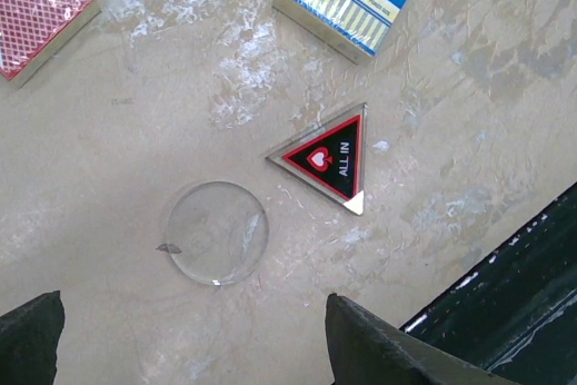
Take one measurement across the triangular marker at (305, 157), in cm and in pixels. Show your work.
True size ≈ 6.0 cm
Edge pixels: (268, 156), (362, 159)
Size in the image = √((362 - 268)² + (159 - 156)²) = 94 px
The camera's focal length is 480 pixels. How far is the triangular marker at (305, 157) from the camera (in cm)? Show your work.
Depth = focal length × true size / size in the image = 480 × 6.0 / 94 = 30.6 cm
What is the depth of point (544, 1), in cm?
31.2
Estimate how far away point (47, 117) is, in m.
0.275
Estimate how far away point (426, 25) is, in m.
0.302
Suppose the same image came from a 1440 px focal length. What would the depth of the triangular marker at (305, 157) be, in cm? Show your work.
Depth = focal length × true size / size in the image = 1440 × 6.0 / 94 = 91.9 cm
